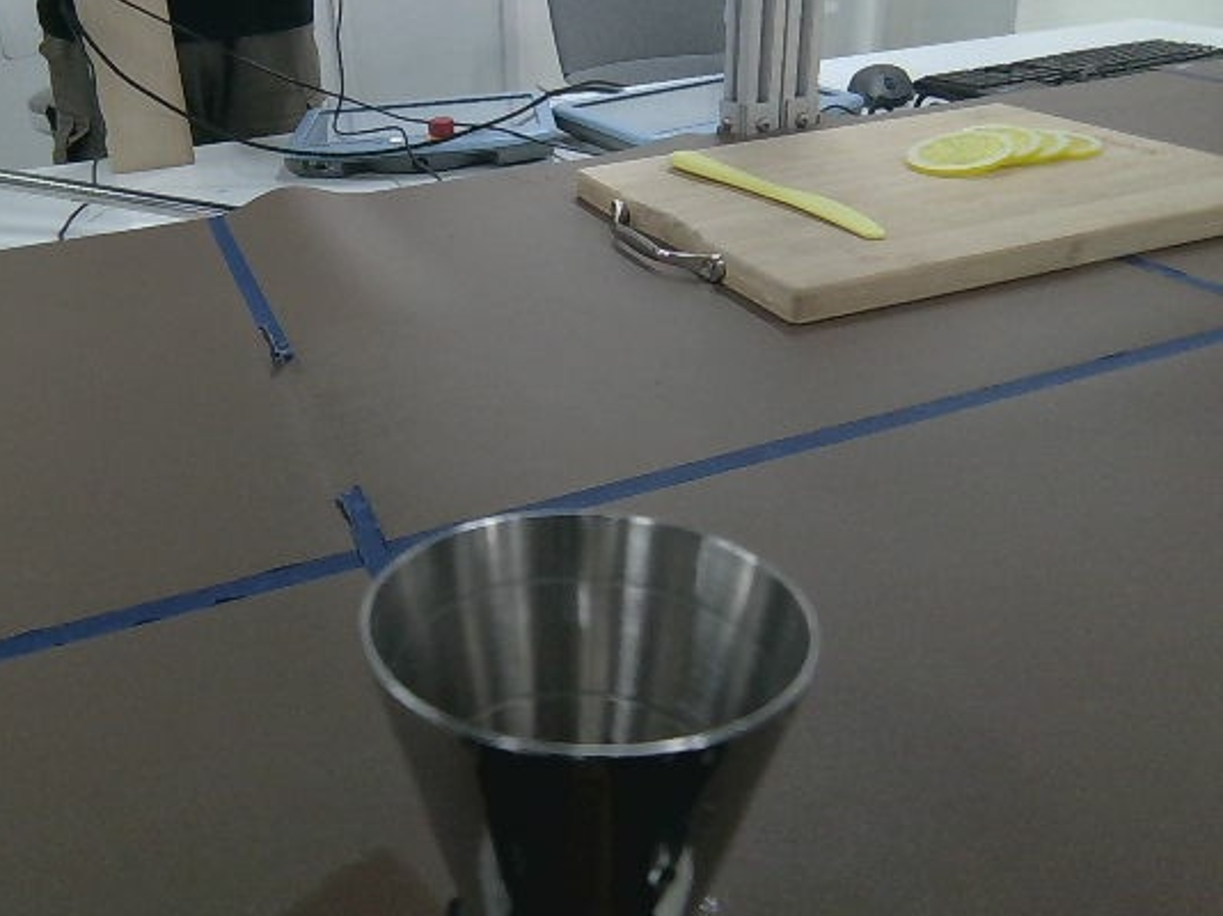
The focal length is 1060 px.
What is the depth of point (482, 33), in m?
2.628
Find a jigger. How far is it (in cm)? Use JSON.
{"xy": [594, 676], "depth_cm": 21.6}
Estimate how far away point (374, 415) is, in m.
0.420
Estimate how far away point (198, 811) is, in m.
0.247
